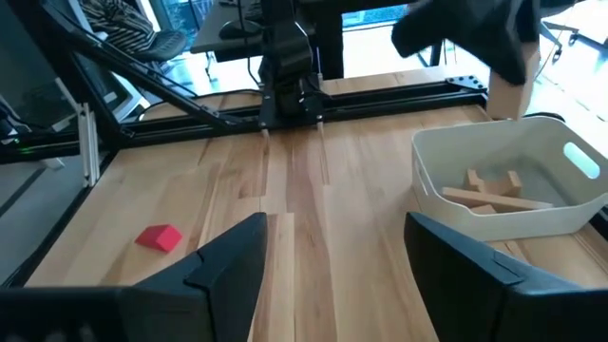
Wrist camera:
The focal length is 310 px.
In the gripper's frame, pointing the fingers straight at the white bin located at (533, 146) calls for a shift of 30 cm to the right and 6 cm down.
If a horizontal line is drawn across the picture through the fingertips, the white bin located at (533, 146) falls above it.
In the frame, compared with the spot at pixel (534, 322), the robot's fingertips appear higher.
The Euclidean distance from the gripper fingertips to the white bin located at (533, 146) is 44 cm.
